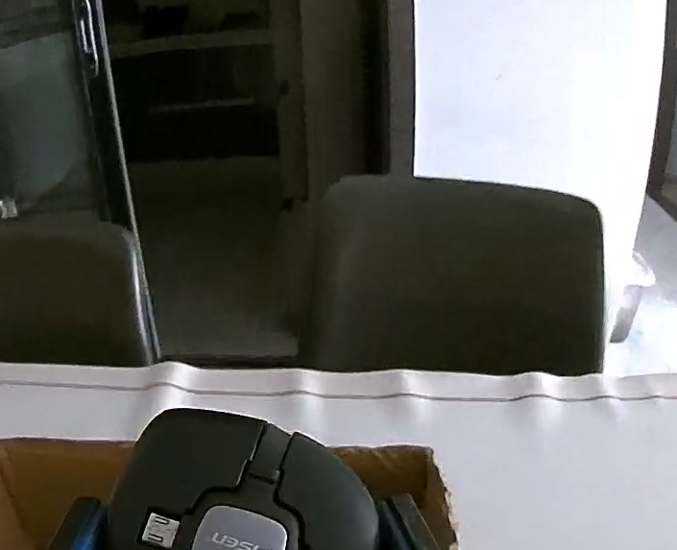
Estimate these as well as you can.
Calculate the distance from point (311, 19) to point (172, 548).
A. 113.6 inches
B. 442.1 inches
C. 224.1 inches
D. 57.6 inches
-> D
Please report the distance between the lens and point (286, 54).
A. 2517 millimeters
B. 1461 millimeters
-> B
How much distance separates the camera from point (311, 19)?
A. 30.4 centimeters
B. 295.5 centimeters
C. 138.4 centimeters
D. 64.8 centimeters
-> C
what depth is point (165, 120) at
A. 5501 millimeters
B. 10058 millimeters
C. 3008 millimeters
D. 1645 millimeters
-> C
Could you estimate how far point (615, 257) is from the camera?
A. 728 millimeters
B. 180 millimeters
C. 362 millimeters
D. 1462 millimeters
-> D
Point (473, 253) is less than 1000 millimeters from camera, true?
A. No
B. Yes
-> B
